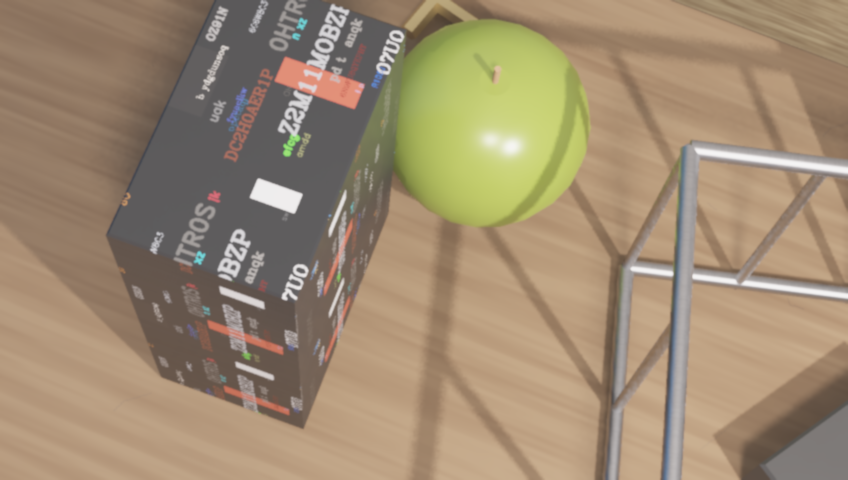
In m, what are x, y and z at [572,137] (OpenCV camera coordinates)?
(0.056, -0.039, 0.586)

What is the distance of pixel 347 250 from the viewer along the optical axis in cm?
53.7

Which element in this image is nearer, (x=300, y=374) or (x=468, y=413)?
(x=300, y=374)

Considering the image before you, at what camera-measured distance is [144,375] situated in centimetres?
60.6

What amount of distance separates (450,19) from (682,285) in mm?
212

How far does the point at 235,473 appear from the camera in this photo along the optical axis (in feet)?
1.95

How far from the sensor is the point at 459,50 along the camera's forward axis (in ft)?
1.91

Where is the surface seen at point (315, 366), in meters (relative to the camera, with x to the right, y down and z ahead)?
(-0.040, 0.046, 0.565)

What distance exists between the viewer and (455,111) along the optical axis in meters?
0.57

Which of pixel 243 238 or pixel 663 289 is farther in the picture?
pixel 663 289

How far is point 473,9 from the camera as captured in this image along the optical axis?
26.38 inches

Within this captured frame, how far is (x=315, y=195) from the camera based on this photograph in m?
0.46

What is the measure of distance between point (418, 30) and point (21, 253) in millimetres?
189

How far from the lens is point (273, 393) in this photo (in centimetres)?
56.4

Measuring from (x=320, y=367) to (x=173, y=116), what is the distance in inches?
5.78

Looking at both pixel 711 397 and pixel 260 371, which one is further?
pixel 711 397

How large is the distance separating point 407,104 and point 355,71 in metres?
0.11
